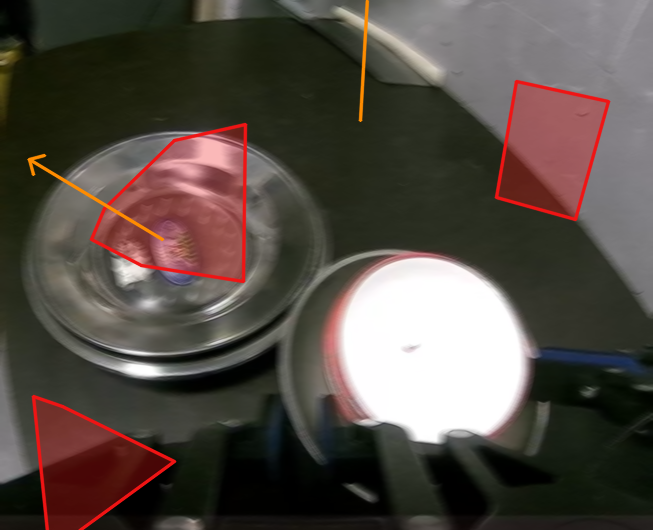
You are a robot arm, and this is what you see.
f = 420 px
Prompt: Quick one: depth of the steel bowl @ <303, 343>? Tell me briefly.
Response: Roughly 17.9 cm.

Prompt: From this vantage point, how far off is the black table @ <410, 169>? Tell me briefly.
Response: Looks like 34.5 cm.

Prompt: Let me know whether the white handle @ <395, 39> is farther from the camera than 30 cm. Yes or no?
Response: yes

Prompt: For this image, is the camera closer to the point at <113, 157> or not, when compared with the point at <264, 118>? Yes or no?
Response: yes

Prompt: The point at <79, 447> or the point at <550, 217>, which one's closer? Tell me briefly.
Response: The point at <79, 447>, by the look of it.

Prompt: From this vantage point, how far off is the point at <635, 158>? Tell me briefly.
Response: That's 30.3 cm.

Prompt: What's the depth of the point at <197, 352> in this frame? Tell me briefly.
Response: 17.6 cm from the camera.

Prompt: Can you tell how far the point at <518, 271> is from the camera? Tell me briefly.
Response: Close to 30.2 cm.

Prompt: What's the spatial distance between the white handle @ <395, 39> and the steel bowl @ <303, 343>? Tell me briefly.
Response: Looks like 47.7 cm.

